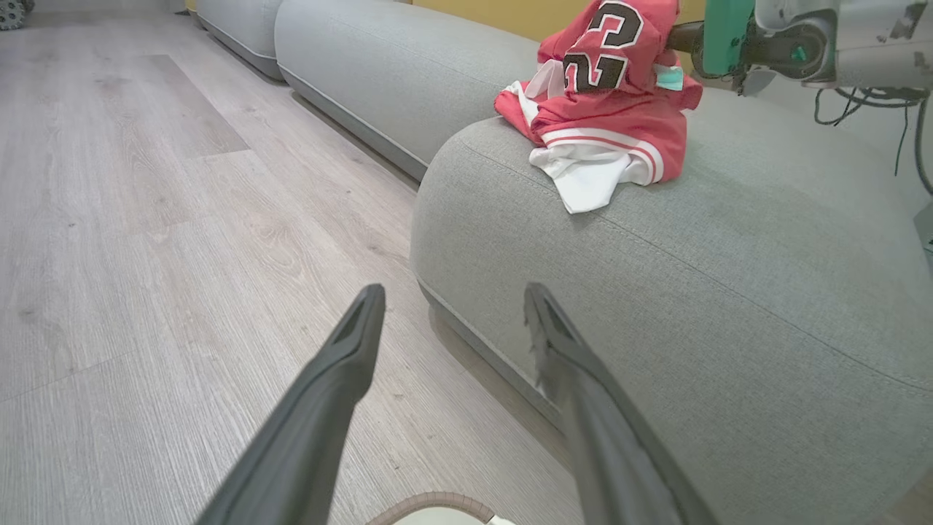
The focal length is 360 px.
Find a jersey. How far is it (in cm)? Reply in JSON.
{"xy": [614, 111], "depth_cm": 35.9}
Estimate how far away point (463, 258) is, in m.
0.451
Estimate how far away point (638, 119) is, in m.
0.352
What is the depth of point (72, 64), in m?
1.373
